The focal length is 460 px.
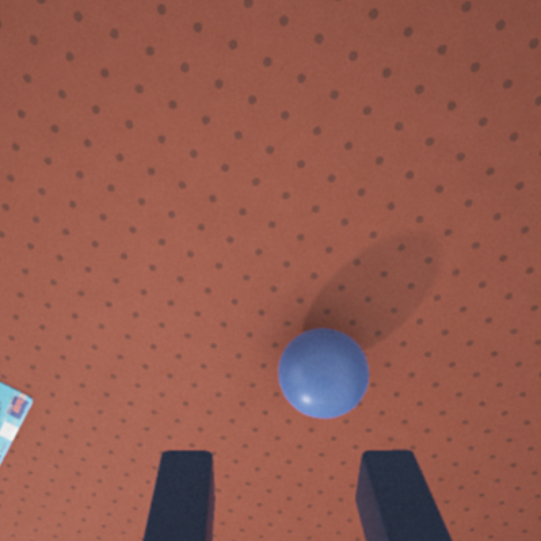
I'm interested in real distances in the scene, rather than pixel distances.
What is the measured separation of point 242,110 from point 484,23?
3.41 inches

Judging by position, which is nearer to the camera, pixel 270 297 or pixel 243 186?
pixel 243 186

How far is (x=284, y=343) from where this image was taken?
0.726ft

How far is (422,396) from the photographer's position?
23.3 centimetres

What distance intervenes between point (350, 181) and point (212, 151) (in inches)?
2.22

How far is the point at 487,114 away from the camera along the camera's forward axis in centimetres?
18.1

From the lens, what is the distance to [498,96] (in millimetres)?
178

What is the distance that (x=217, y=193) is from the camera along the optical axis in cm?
19.2

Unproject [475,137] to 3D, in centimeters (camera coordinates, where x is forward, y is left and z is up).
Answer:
(18.4, -7.6, 4.9)

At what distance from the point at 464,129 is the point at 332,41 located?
0.193 ft

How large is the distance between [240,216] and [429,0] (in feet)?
0.322

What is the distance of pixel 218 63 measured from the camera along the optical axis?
174 mm

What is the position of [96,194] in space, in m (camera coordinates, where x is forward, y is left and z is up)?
(0.193, 0.074, 0.032)

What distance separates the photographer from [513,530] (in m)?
0.272

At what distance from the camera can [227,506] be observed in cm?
26.9
